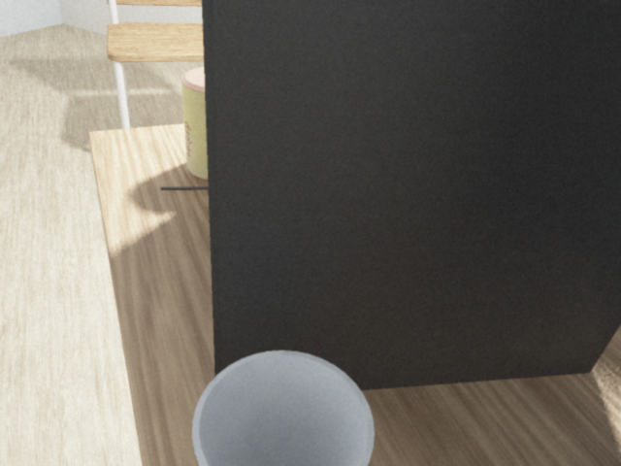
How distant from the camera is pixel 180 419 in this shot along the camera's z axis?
330 mm

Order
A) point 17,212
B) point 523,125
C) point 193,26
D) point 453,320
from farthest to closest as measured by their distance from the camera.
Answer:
point 193,26, point 17,212, point 453,320, point 523,125

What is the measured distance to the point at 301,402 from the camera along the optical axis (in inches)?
10.99

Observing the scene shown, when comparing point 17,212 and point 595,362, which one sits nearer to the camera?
point 595,362

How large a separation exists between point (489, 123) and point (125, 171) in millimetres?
444

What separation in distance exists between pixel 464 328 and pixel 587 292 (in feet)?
0.278

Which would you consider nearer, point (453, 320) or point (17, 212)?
point (453, 320)

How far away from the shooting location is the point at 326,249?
0.278m

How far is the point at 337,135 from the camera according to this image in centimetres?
23.7

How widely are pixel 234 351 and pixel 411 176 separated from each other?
0.155 metres

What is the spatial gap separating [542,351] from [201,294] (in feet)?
0.885

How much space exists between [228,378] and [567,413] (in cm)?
25.6

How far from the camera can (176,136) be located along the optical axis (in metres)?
0.656

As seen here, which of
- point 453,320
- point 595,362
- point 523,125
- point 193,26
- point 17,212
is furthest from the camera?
point 193,26

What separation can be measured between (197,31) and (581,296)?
2.017 meters

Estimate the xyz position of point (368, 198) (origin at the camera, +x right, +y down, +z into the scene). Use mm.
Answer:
(30, -18, 261)

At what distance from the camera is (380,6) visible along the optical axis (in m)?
0.205

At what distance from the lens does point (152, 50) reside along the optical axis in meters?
1.799

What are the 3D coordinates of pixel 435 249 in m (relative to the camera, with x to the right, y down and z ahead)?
(0.072, 0.010, 0.290)

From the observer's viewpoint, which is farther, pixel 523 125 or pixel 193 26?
pixel 193 26

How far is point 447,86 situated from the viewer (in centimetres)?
23.1

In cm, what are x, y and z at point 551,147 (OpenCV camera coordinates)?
(12.4, -4.4, 26.0)

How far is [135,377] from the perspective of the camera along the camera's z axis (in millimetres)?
353
